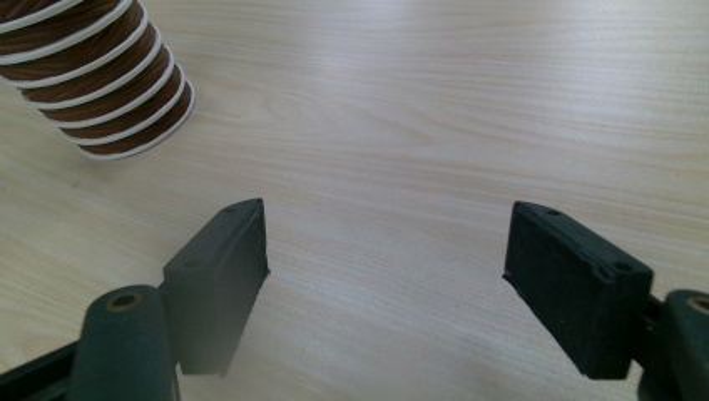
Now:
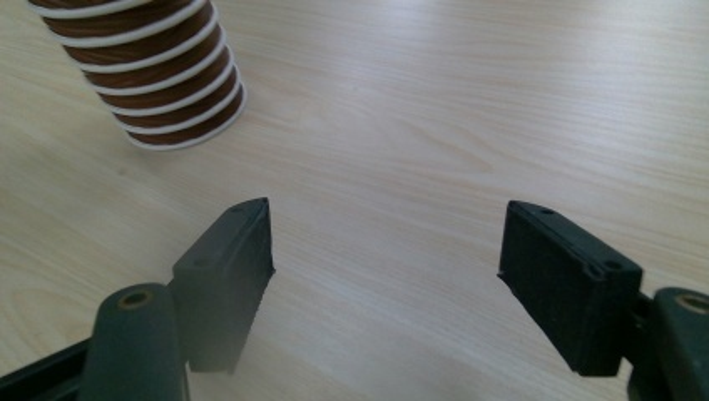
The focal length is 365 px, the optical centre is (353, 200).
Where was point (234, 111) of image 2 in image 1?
[183, 112]
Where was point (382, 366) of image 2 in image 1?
[326, 344]
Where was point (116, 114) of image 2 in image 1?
[61, 128]
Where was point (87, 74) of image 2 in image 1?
[23, 91]
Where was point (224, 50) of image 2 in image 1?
[161, 52]
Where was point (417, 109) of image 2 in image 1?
[361, 90]
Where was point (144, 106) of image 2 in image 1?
[85, 116]
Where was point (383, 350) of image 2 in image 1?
[328, 328]
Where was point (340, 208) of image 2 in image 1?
[286, 196]
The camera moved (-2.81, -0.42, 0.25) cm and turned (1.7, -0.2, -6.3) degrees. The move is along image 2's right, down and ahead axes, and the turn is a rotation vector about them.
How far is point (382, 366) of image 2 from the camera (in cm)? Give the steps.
In image 1: (326, 344)
Lens distortion: small
Without the rotation = (326, 344) rotated by (-1.7, 0.2, 6.3) degrees = (311, 353)
Shift in x = 311 - 382 = -71 px
Pixels from centre = 311 - 353 = -42 px
Depth = (focal length · move right - pixels from centre · move ahead) / shift = (365 · (-2.81) - (-42) · 0.25) / (-71) = (-1025.65 - (-10.5)) / (-71) = -1015.15 / (-71) = 14.3 cm
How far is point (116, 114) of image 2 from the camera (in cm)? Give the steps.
In image 1: (61, 128)
Lens distortion: small
Without the rotation = (61, 128) rotated by (-1.7, 0.2, 6.3) degrees = (74, 108)
Shift in x = 74 - 116 = -42 px
Pixels from centre = 74 - 353 = -279 px
Depth = (focal length · move right - pixels from centre · move ahead) / shift = (365 · (-2.81) - (-279) · 0.25) / (-42) = (-1025.65 - (-69.75)) / (-42) = -955.9 / (-42) = 22.8 cm
